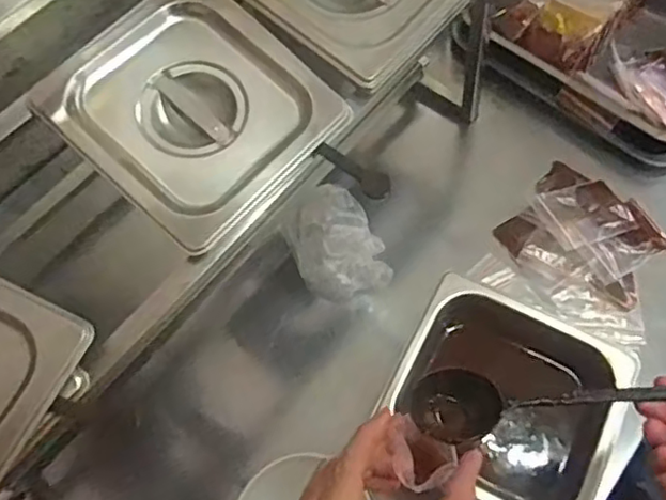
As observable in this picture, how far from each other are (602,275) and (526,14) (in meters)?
0.318

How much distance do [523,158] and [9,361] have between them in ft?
2.190

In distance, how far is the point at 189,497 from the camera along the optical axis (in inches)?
33.21

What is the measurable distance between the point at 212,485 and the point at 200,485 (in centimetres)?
1.4

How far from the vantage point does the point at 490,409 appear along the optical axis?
0.385m

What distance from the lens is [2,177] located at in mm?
778

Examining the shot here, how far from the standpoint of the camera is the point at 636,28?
79.0 centimetres

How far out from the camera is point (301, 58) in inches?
21.09

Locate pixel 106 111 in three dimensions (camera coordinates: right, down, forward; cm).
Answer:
(-16.8, -10.5, 51.8)

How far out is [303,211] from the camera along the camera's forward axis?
2.256 ft

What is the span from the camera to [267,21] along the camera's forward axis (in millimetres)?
528

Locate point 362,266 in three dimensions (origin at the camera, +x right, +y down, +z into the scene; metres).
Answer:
(0.030, 0.014, 0.666)

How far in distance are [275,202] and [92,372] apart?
0.166m

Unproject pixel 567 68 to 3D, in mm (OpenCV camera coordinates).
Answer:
(266, -206, 746)

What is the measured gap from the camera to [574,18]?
2.487ft

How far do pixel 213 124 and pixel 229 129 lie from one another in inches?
0.54

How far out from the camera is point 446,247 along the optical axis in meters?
0.918
